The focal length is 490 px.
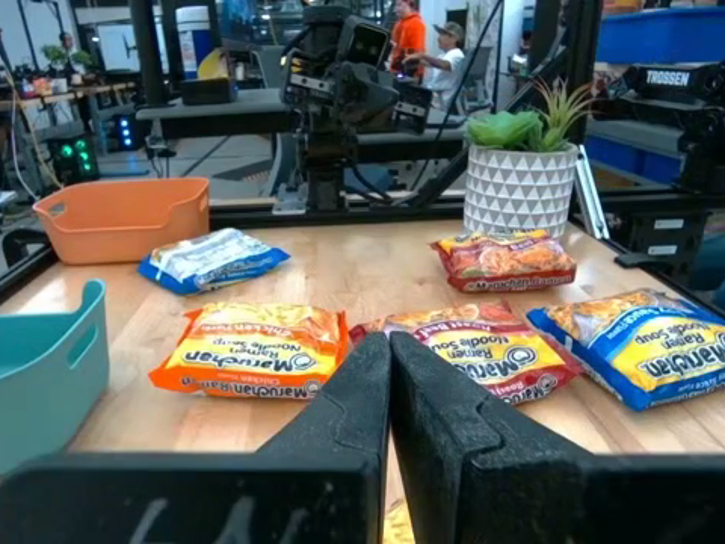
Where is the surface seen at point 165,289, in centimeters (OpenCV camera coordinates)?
(-22.4, 2.0, 54.7)

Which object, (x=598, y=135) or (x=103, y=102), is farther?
(x=103, y=102)

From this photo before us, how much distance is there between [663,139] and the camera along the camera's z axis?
2.49 metres

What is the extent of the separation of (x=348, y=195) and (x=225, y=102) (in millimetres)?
490

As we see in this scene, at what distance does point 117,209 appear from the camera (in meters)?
0.70

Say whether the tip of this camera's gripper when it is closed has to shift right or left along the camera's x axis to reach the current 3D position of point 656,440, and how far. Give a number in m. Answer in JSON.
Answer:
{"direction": "right", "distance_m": 0.181}

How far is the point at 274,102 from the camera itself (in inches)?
43.01

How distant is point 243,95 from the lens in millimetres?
1202

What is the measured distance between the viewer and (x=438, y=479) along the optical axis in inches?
2.82

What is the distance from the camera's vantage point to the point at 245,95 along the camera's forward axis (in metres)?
1.20

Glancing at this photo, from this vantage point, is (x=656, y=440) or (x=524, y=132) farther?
(x=524, y=132)

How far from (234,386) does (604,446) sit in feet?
0.81

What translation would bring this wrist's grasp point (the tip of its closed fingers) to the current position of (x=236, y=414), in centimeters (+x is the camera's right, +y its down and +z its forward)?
(-9.7, 8.2, 23.6)

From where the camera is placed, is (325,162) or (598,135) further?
(598,135)

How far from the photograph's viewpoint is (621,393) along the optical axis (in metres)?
0.34

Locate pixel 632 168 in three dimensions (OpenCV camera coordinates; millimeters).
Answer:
(1513, -581, 2795)

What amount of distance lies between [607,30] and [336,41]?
252.0cm

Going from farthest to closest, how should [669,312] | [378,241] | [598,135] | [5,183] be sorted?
1. [5,183]
2. [598,135]
3. [378,241]
4. [669,312]

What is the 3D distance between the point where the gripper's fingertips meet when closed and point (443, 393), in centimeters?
3.4

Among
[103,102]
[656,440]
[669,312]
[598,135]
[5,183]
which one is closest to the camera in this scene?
[656,440]

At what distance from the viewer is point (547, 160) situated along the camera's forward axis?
1.897 ft

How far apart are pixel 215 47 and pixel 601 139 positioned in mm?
2582

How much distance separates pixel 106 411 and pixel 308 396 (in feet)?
0.49

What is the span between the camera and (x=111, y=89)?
16.773 feet

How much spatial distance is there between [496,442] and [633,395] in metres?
0.32

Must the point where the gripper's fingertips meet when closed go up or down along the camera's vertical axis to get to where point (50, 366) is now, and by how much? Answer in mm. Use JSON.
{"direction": "down", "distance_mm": 37}

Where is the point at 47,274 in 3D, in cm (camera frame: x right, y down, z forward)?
(-39.1, 0.3, 58.9)
